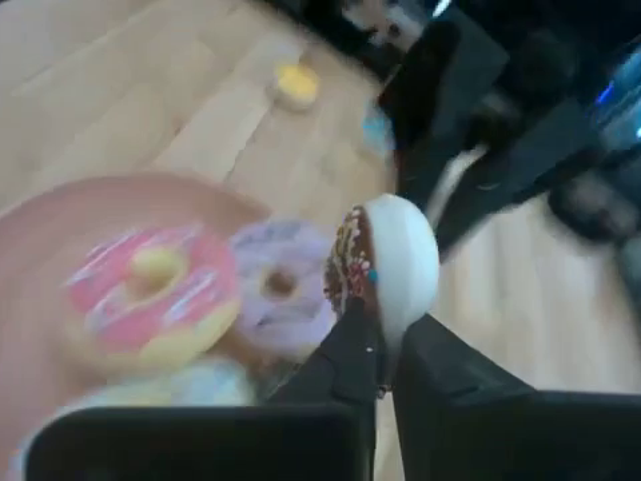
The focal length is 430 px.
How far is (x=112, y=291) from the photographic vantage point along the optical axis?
0.20 metres

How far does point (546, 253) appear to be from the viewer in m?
0.53

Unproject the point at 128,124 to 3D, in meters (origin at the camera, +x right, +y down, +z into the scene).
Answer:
(-0.135, -0.082, 0.314)

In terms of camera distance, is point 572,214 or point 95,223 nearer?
point 572,214

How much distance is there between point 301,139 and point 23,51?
0.21 meters

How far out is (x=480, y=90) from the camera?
0.15 m

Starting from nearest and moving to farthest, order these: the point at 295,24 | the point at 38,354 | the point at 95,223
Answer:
1. the point at 38,354
2. the point at 95,223
3. the point at 295,24

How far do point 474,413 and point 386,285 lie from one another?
0.04m

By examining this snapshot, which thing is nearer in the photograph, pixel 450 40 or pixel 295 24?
pixel 450 40

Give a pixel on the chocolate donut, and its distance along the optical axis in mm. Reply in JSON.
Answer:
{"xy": [381, 273], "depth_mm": 93}

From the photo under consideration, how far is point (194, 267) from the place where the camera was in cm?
20.5

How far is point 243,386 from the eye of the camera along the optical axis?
176 millimetres

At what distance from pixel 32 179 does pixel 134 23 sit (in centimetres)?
20.0

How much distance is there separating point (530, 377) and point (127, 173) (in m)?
0.36

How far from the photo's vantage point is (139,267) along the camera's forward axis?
0.21 m

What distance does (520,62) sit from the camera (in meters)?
0.17

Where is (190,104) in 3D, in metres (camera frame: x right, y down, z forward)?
(-0.105, -0.110, 0.359)

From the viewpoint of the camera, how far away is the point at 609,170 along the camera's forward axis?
18.4cm
